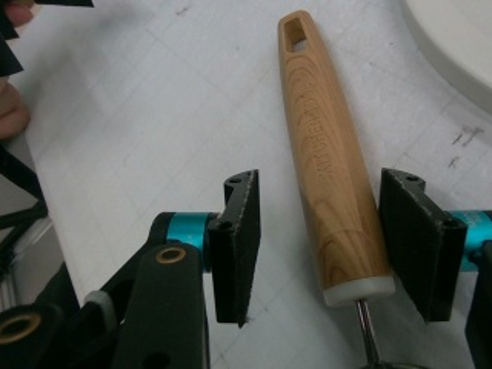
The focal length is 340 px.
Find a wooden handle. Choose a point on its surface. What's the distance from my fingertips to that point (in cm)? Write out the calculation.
Where the fingertips would meet: at (312, 203), depth ≈ 11.2 cm
Wooden handle: at (343, 223), depth ≈ 10.2 cm
Ahead = object depth - fingertip depth = 10.2 - 11.2 = -1.0 cm
Right of the fingertips ≈ 0.9 cm
Down from the fingertips ≈ 0.6 cm
Straight-line distance = √(ahead² + right² + down²) = √((-1.0)² + 0.9² + 0.6²) = 1.5 cm
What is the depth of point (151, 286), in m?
0.057
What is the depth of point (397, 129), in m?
0.118
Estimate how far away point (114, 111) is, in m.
0.209
